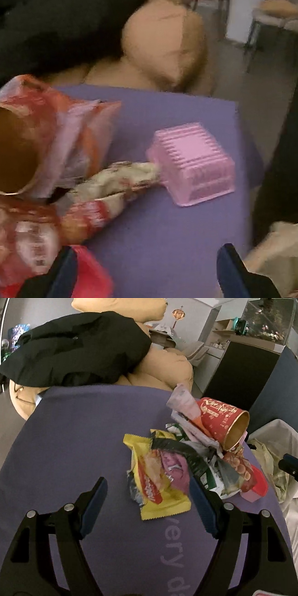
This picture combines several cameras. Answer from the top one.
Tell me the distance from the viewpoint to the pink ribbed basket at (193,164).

24.4 centimeters

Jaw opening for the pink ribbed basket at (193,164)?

6.3 centimeters

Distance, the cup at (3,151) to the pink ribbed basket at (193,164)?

15.7 centimeters

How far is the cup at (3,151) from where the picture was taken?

20.0 centimeters

